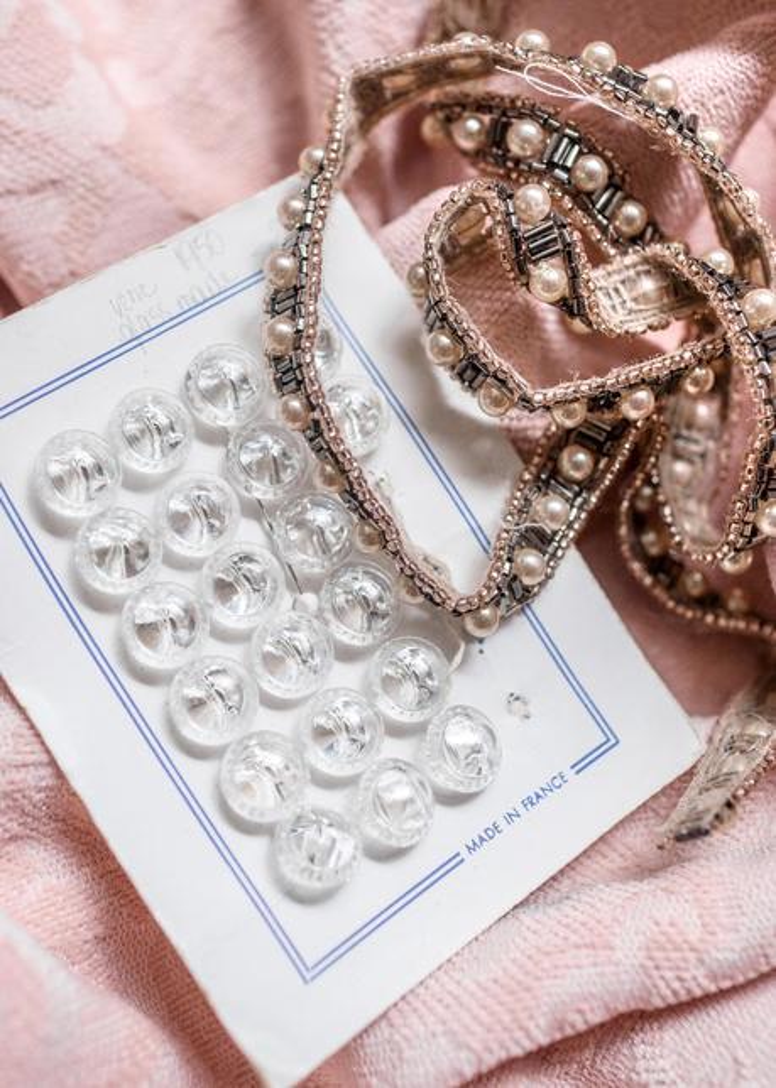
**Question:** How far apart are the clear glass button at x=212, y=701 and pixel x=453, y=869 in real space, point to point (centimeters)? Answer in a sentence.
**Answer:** I'd say 4.2 cm.

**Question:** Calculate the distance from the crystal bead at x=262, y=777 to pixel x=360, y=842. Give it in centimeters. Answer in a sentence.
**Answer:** It's about 1.7 cm.

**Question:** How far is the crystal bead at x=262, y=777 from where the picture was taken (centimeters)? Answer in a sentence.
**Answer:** It's about 26.7 cm away.

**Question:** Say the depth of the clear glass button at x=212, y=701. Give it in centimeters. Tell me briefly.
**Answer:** Roughly 26.8 cm.

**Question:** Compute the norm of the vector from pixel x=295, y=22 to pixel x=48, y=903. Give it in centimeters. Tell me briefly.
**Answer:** Estimated: 14.4 cm.

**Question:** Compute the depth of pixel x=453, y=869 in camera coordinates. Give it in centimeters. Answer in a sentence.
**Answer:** Pixel x=453, y=869 sits about 27.5 cm away.

